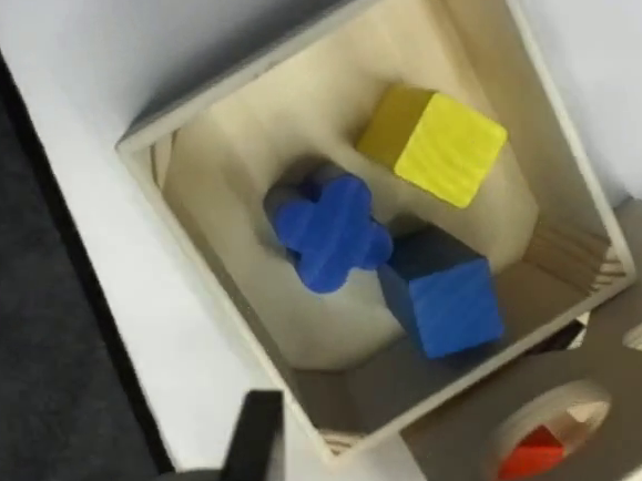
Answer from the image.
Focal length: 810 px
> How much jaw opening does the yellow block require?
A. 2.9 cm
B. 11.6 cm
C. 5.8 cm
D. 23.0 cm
A
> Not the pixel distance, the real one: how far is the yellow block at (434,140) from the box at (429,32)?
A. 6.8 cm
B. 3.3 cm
A
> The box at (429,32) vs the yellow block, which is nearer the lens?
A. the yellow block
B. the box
A
